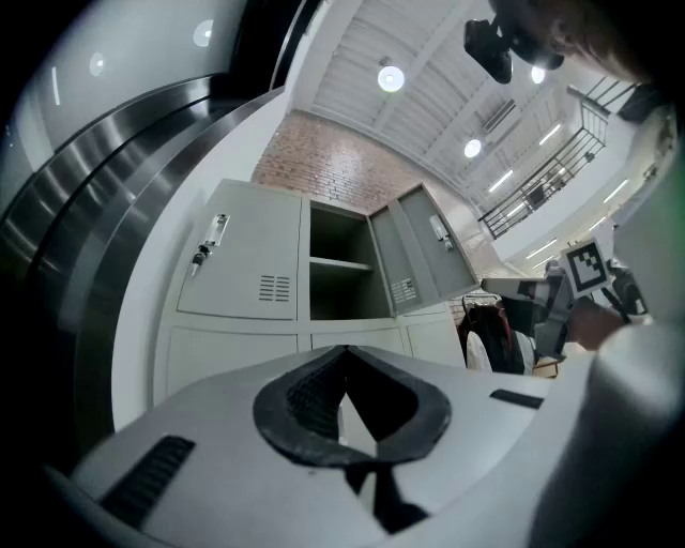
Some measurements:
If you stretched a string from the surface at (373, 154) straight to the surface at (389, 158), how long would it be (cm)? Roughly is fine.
51 centimeters
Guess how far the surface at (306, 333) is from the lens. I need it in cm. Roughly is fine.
33 centimeters
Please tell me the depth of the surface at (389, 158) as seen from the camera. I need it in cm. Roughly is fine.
264 centimeters
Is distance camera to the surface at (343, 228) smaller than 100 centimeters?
Yes
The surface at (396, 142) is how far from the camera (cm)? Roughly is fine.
324 centimeters
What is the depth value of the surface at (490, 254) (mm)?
3096 millimeters
